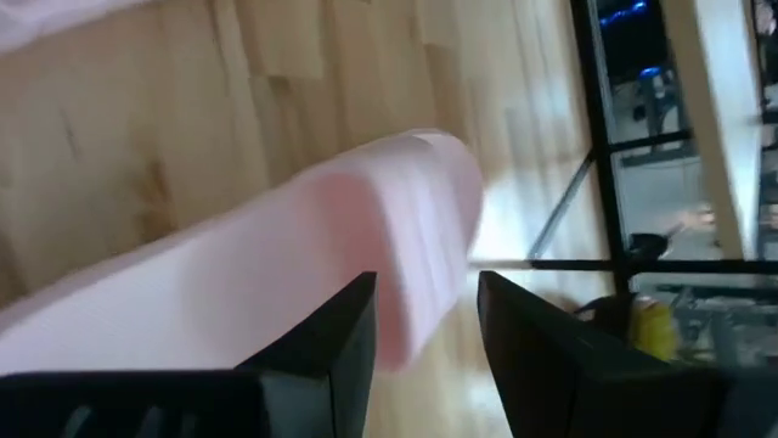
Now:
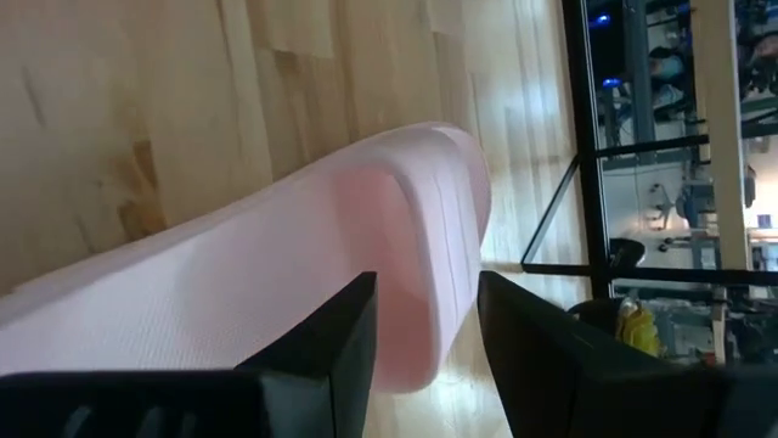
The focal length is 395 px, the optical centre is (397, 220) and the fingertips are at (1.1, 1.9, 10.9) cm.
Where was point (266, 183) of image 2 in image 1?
[257, 193]
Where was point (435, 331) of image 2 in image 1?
[407, 327]
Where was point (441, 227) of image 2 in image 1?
[414, 232]
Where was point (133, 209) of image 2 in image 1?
[147, 218]
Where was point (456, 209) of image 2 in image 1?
[432, 213]
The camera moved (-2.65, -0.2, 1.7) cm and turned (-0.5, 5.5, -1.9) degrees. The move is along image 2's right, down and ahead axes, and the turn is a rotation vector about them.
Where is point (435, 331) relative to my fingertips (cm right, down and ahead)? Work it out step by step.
Same point in image 1: (407, 327)
Lens distortion: small
With the camera's turn undone = (407, 327) rotated by (0.5, -5.5, 1.9) degrees = (366, 323)
Disparity in x = 366 - 435 = -69 px
Pixels from centre = 366 - 397 = -31 px
Depth = (focal length · move right - pixels from centre · move ahead) / disparity = (395 · (-2.65) - (-31) · 1.7) / (-69) = (-1046.75 - (-52.7)) / (-69) = -994.05 / (-69) = 14.4 cm
Right of the camera = (x - centre x) · depth / focal length = (435 - 397) · 14.4 / 395 = 1.4 cm
Down from the camera = (y - centre y) · depth / focal length = (331 - 220) · 14.4 / 395 = 4.0 cm
From the fingertips = (right, down, depth) - fingertips = (1.4, 4.0, 14.4) - (1.1, 1.9, 10.9) = (0.3, 2.1, 3.5) cm
Would closing now pinch that exact spot? no
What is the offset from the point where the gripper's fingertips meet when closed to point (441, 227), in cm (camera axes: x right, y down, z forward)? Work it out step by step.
Same point in image 1: (414, 232)
Lens distortion: small
With the camera's turn undone = (414, 232) rotated by (0.5, -5.5, 1.9) degrees = (376, 228)
Disparity in x = 376 - 441 = -65 px
Pixels from centre = 376 - 397 = -21 px
Depth = (focal length · move right - pixels from centre · move ahead) / disparity = (395 · (-2.65) - (-21) · 1.7) / (-65) = (-1046.75 - (-35.7)) / (-65) = -1011.05 / (-65) = 15.6 cm
Right of the camera = (x - centre x) · depth / focal length = (441 - 397) · 15.6 / 395 = 1.7 cm
Down from the camera = (y - centre y) · depth / focal length = (227 - 220) · 15.6 / 395 = 0.3 cm
From the fingertips = (right, down, depth) - fingertips = (1.7, 0.3, 15.6) - (1.1, 1.9, 10.9) = (0.6, -1.6, 4.7) cm
Would closing now pinch that exact spot? no
